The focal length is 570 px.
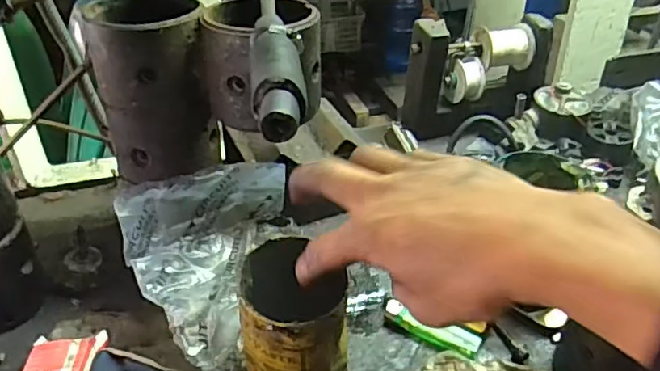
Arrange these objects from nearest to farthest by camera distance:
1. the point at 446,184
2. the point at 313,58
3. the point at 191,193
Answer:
the point at 446,184, the point at 313,58, the point at 191,193

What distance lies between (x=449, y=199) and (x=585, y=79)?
2.665 feet

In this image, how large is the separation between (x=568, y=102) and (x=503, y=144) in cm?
14.2

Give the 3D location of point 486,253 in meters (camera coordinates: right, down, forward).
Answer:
(0.070, 0.030, 0.257)

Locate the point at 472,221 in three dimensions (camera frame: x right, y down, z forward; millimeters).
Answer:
(65, 17, 263)

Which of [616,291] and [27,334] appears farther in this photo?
[27,334]

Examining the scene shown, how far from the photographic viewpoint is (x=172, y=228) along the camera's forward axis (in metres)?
0.487

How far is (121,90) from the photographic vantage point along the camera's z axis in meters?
0.433

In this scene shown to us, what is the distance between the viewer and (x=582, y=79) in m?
0.974

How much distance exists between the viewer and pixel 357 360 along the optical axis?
0.454 meters

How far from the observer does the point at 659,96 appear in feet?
2.153

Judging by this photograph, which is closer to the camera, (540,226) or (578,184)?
(540,226)

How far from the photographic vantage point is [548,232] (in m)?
0.244

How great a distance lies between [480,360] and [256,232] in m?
0.220

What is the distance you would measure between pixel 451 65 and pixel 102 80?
406 mm

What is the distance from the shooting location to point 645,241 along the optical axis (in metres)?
0.237

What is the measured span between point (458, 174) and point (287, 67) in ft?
0.362

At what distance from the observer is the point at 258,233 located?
0.525 m

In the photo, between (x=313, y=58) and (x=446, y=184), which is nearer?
(x=446, y=184)

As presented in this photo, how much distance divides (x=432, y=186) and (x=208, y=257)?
0.260m

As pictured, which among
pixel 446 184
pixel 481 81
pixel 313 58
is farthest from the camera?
pixel 481 81

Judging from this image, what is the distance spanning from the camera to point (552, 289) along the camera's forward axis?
24.3 cm

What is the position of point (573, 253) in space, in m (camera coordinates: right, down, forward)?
(0.100, 0.028, 0.237)
